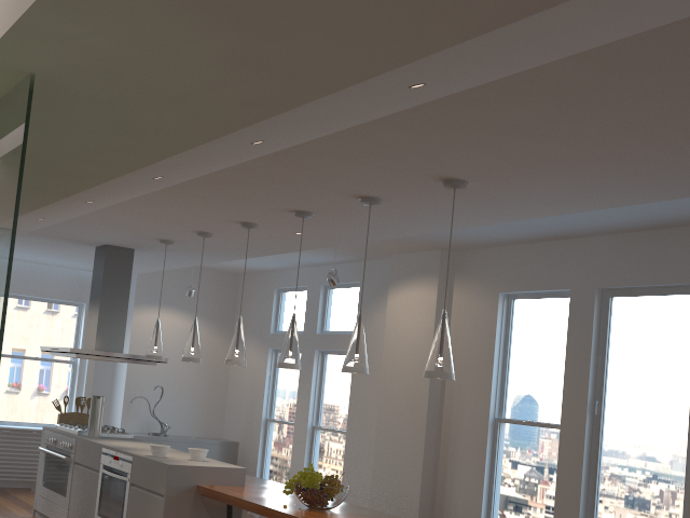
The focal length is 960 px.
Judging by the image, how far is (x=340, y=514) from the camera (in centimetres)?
563

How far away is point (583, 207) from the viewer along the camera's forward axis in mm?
5225

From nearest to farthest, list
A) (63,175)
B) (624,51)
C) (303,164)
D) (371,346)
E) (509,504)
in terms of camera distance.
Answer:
(624,51) < (63,175) < (303,164) < (509,504) < (371,346)

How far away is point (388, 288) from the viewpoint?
8753mm

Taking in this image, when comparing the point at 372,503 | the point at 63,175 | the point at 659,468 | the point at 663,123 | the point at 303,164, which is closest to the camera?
the point at 663,123

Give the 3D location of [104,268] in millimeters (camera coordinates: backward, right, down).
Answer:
(-8386, -2144, 79)

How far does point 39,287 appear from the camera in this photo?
10.7 metres

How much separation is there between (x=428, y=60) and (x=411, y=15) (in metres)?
0.34

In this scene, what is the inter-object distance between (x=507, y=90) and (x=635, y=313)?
371cm

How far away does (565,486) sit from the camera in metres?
6.85

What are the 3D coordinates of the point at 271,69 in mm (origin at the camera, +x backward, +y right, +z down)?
(-2589, -200, -507)

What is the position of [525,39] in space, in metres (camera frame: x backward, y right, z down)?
(-2.47, 0.45, -0.55)

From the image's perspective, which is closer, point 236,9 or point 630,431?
point 236,9

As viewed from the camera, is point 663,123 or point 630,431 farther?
point 630,431

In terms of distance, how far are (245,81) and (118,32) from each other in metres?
0.43

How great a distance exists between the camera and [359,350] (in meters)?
5.30

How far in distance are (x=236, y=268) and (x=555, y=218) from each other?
16.7 ft

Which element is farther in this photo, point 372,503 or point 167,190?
point 372,503

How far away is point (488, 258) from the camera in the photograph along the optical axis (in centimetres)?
790

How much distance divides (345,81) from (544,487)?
17.0ft

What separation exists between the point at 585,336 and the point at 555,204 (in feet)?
6.59

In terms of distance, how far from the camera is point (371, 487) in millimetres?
8498

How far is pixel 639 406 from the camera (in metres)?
6.54
